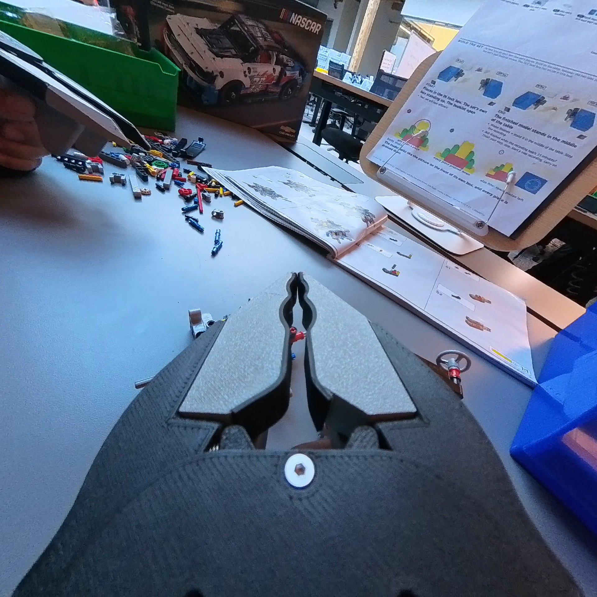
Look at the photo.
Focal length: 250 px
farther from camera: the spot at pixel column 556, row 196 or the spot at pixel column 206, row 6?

the spot at pixel column 206, row 6

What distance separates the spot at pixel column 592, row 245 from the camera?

around 128.2 centimetres

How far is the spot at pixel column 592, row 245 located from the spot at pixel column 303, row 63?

around 165.8 centimetres

